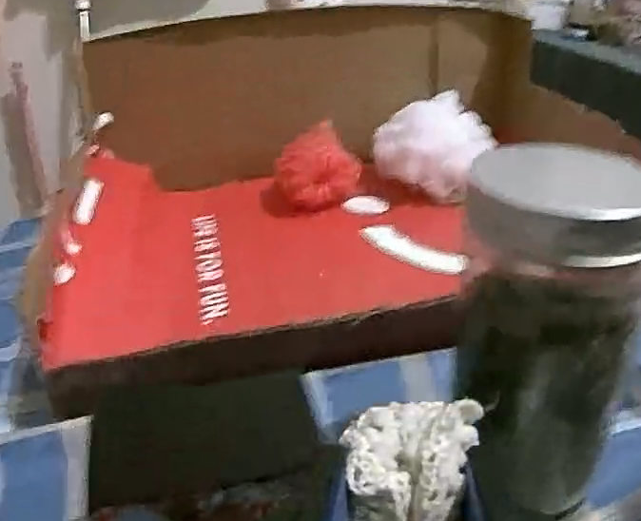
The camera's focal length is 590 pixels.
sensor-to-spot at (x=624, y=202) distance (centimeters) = 12.7
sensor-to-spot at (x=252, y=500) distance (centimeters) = 14.2
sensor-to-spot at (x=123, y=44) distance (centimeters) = 40.9
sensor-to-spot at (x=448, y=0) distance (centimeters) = 126.5
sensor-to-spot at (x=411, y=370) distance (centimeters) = 25.4
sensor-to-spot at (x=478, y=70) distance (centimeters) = 47.8
